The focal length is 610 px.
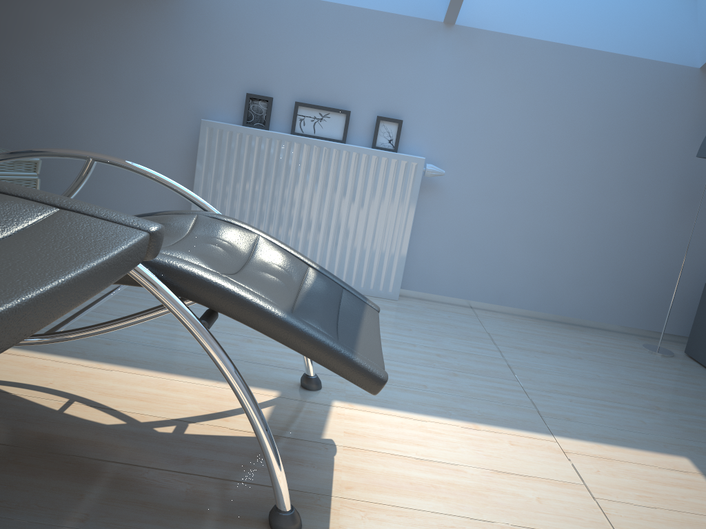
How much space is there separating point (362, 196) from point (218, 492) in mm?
2091

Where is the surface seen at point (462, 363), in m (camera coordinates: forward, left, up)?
(2.60, -0.47, -0.42)

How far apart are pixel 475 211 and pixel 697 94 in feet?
4.34

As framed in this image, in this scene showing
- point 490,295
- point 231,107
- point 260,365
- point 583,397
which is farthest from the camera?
point 490,295

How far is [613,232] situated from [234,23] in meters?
2.37

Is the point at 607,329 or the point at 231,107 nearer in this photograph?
the point at 231,107

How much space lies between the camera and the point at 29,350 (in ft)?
6.57

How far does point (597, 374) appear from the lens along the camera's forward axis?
2755 millimetres

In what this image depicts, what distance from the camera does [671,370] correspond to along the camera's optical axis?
3.00 metres

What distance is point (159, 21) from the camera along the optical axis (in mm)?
3225

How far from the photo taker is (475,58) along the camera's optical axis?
128 inches

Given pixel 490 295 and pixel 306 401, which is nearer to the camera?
pixel 306 401

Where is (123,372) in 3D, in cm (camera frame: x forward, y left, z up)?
(197, 74, -35)

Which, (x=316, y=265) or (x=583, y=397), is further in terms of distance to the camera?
(x=583, y=397)

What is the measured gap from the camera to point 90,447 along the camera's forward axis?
153 centimetres

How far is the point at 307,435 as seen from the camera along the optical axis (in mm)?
1771

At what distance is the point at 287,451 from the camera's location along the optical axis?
1.67 m

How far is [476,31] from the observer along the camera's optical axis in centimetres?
322

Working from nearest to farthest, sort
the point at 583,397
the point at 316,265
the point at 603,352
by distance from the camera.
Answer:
the point at 316,265 → the point at 583,397 → the point at 603,352

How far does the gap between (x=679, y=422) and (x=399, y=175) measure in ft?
5.70

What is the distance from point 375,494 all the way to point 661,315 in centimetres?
266

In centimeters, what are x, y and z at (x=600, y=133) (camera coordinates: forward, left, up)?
(333, -135, 71)

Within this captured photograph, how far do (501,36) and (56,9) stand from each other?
2.35 m
